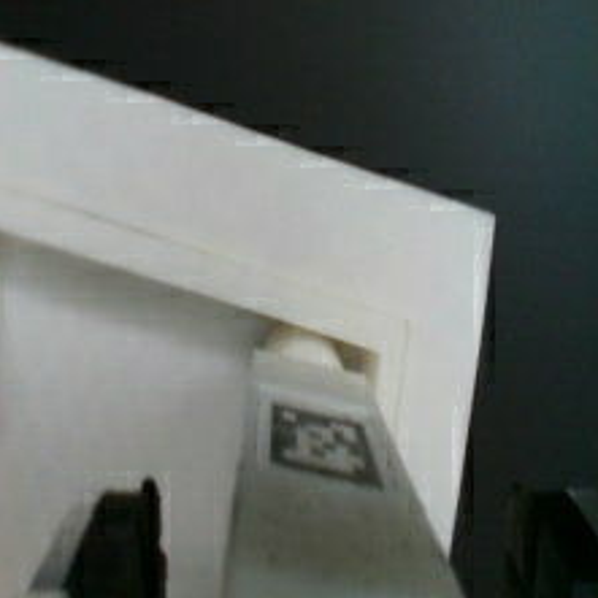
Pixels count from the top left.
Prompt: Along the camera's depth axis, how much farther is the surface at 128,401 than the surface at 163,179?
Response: 1.3 inches farther.

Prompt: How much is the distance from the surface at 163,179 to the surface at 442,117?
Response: I'd say 3.6 inches.

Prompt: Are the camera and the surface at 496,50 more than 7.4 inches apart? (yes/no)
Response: No.

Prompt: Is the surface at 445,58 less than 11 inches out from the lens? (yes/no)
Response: Yes.

